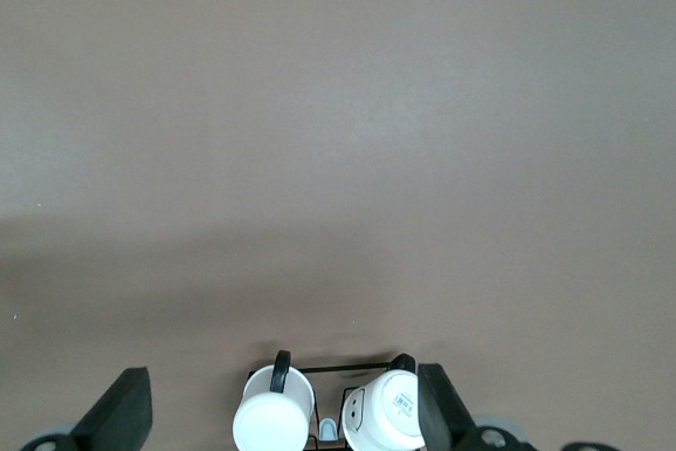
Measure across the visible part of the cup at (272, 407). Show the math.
Real size ≈ 8.2 cm
Edge pixels: (242, 398), (309, 420)
Size in pixels = √((309 − 242)² + (420 − 398)²) = 71 px
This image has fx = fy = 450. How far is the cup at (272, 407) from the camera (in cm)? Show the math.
Depth = focal length × real size ÷ size in pixels = 450 × 8.2 ÷ 71 = 52.0 cm
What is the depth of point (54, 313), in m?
0.66
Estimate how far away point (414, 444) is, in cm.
47.3
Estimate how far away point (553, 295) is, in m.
0.64
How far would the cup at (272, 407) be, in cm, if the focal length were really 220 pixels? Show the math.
Depth = focal length × real size ÷ size in pixels = 220 × 8.2 ÷ 71 = 25.4 cm
